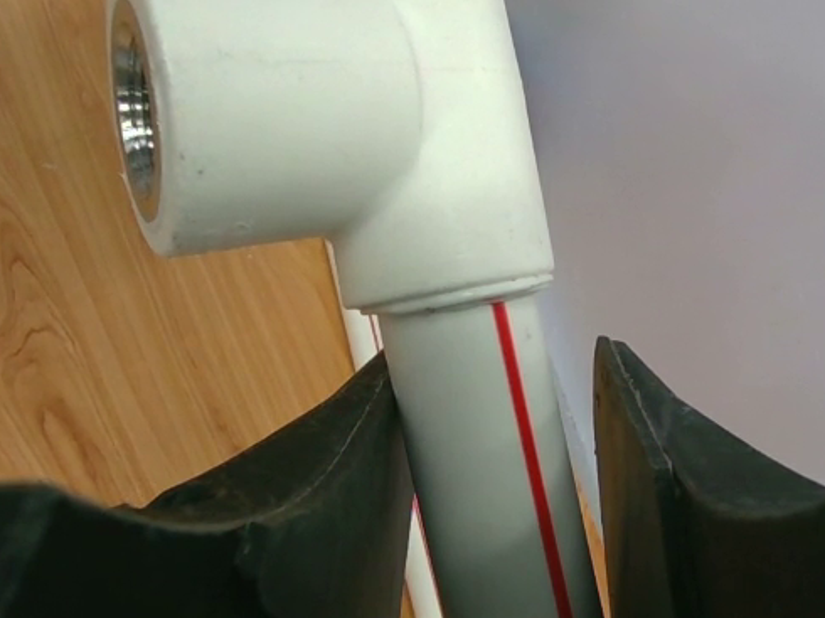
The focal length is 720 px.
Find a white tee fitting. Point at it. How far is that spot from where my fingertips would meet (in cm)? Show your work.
Where the fingertips would meet: pixel (477, 363), depth: about 14.9 cm
White tee fitting: pixel (322, 118), depth: about 8.9 cm
Ahead = object depth - fingertip depth = 8.9 - 14.9 = -6.0 cm
Right of the fingertips: about -1.7 cm
Down from the fingertips: about -3.7 cm
Straight-line distance = sqrt(ahead^2 + right^2 + down^2) = sqrt((-6.0)^2 + (-1.7)^2 + (-3.7)^2) = 7.3 cm
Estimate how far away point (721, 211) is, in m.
0.501
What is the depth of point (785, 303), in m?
0.491
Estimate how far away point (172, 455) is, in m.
0.435
